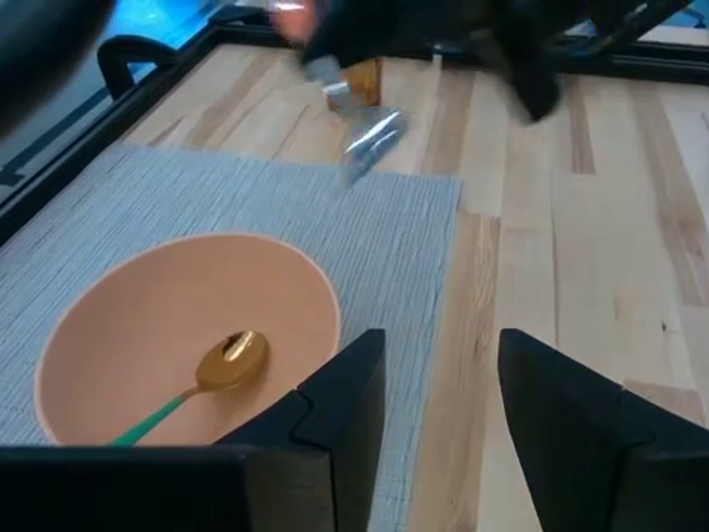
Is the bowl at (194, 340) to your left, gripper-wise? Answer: Yes
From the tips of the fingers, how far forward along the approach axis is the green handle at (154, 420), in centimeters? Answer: It's 9 centimeters.
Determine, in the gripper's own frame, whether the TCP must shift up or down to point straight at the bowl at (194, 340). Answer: In the gripper's own frame, the vertical direction toward the bowl at (194, 340) is down.
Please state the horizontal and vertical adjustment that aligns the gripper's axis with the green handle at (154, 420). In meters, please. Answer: Move the gripper 0.13 meters left and 0.09 meters down.
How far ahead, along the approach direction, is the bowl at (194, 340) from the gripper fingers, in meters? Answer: Approx. 0.16 meters.
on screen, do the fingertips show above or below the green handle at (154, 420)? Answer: In the photo, the fingertips are above the green handle at (154, 420).
